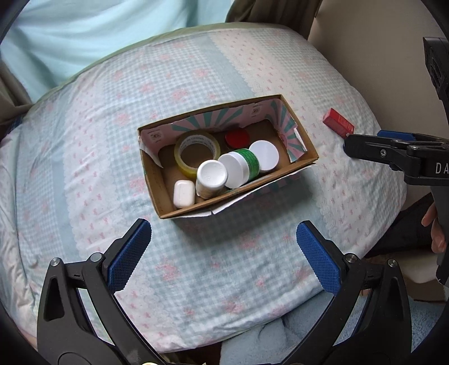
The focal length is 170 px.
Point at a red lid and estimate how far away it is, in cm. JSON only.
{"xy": [237, 138], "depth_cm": 36.9}
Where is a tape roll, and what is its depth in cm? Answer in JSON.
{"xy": [192, 137], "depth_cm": 36.5}
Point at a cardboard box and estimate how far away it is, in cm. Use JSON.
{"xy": [267, 118], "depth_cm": 42.7}
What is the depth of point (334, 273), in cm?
6.1
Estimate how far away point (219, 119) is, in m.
0.356
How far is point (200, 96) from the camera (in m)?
0.434
